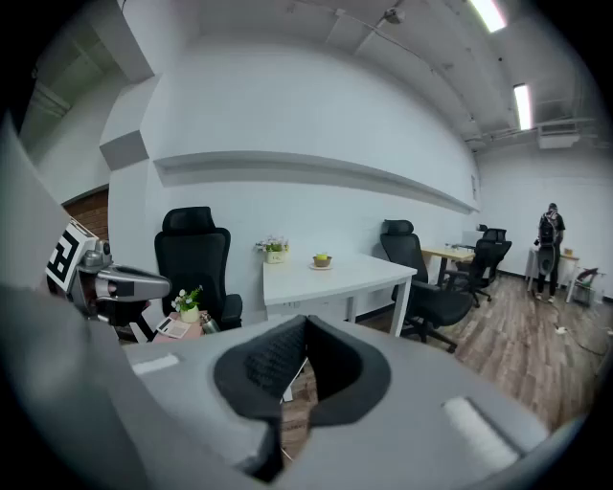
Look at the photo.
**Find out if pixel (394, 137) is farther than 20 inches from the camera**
yep

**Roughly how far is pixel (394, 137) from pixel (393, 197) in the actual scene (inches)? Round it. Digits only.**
25

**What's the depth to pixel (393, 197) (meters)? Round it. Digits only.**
1.40

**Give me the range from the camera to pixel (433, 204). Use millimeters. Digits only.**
1691

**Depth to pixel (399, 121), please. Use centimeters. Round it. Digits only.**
120

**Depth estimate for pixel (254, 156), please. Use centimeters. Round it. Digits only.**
87

